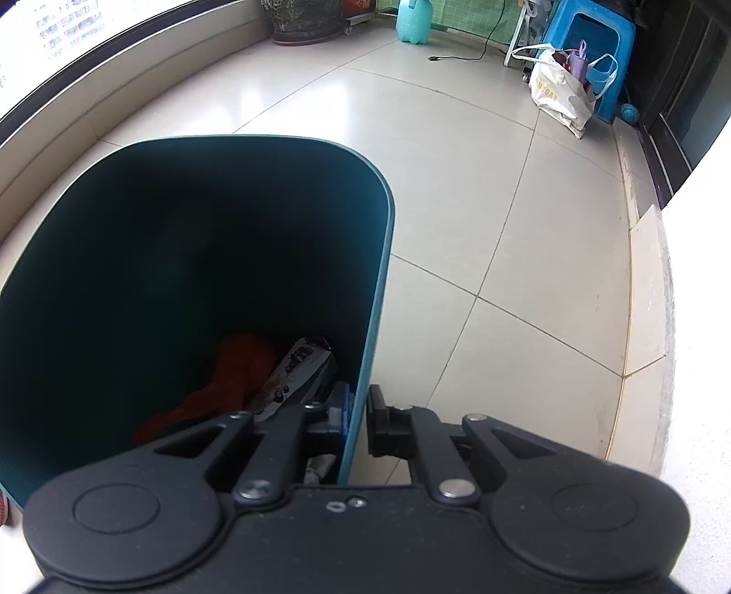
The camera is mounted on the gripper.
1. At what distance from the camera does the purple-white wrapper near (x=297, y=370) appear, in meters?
0.314 m
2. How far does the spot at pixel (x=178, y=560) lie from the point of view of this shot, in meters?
0.033 m
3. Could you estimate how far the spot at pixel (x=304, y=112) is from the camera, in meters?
0.629 m
